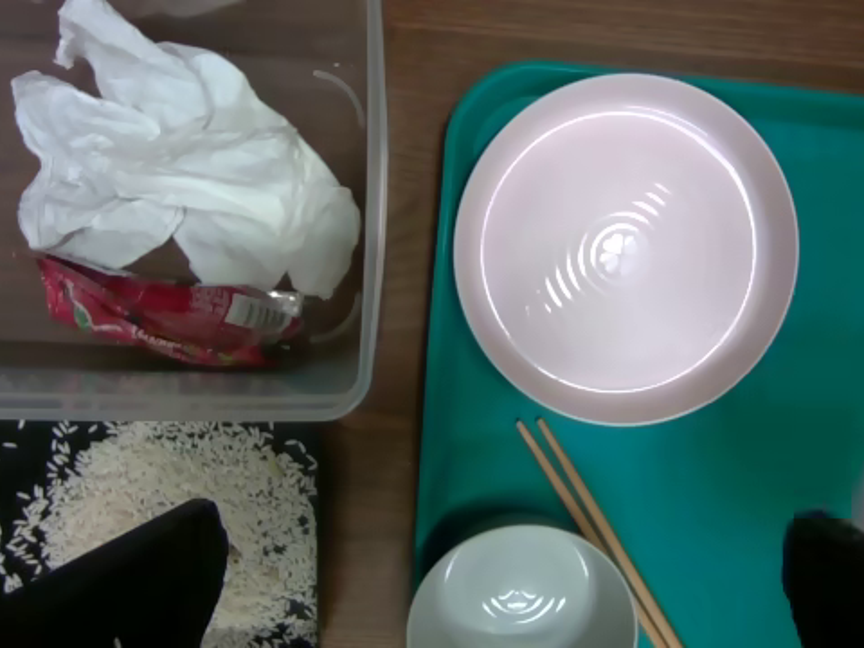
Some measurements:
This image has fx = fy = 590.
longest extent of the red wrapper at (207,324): 4.8 inches
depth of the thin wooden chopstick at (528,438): 13.2 inches
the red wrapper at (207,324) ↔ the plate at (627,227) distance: 9.1 inches
